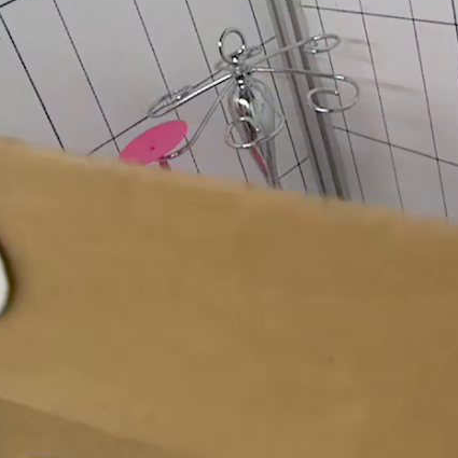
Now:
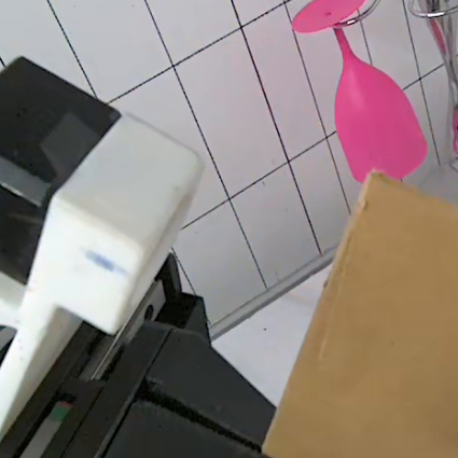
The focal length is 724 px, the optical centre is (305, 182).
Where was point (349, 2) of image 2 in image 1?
[173, 135]
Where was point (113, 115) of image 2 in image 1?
moved
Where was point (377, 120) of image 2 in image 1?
hidden
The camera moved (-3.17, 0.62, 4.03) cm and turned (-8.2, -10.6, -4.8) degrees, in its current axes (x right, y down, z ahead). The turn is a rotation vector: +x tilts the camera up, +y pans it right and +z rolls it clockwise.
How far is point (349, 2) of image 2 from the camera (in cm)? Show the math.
In image 1: (173, 135)
Lens distortion: small, but non-square pixels can throw off triangulation
Depth: about 64.8 cm
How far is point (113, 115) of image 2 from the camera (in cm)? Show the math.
In image 1: it moved, so can't triangulate
Depth: about 15.2 cm
